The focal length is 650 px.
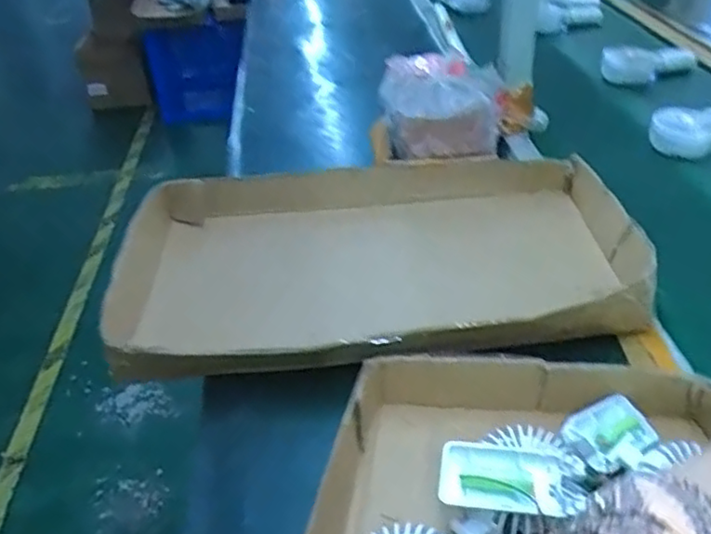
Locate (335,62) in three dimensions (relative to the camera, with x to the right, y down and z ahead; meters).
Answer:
(-0.082, -0.832, 2.677)

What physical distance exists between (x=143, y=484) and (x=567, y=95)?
1130 mm

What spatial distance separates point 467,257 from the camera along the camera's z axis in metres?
0.876

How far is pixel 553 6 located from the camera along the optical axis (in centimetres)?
137.1

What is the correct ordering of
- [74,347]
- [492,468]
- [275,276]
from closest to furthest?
[492,468]
[275,276]
[74,347]

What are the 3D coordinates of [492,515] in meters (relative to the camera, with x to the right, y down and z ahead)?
(0.094, 0.171, 0.445)

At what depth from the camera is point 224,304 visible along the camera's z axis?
0.789 metres

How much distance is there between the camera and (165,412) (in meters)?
1.537

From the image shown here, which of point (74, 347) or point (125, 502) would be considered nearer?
point (125, 502)

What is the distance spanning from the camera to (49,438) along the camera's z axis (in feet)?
4.858

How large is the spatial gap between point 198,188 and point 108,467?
33.70 inches

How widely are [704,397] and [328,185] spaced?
1.683ft

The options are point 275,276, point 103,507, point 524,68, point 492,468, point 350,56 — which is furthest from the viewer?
point 350,56

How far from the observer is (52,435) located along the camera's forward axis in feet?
4.866

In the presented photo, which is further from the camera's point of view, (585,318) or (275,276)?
(275,276)

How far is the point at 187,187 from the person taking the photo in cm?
80.0

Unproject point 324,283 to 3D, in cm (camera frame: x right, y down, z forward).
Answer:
(-3.9, 2.1, 84.8)

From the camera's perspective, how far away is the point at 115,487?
137.4cm

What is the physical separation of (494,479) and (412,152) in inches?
18.99

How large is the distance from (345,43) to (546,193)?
6.744 ft

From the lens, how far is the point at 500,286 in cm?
88.4

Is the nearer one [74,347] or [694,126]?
[694,126]

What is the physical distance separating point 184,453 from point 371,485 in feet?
3.333
